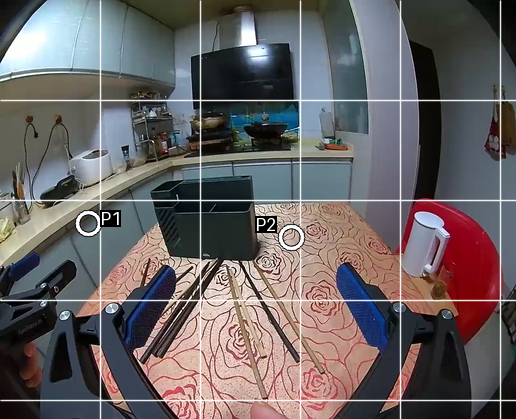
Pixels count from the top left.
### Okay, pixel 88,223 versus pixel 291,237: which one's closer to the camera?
Pixel 291,237

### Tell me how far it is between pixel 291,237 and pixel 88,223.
Approx. 2.6 ft

